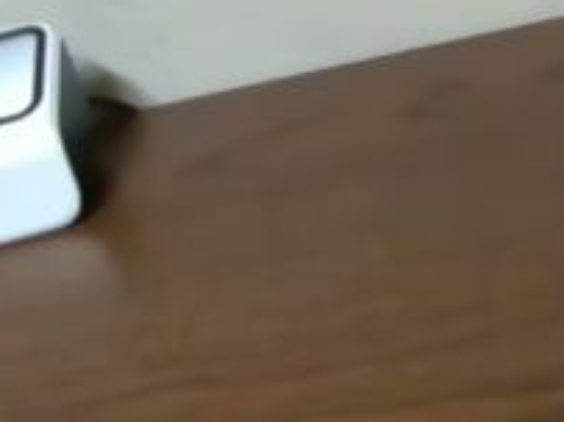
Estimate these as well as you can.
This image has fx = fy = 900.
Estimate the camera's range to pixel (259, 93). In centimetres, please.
61.7

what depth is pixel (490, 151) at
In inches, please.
18.6

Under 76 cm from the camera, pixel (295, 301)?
yes

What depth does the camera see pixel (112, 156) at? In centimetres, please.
59.2

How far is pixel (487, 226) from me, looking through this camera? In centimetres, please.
41.5

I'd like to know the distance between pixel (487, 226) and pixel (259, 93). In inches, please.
9.7

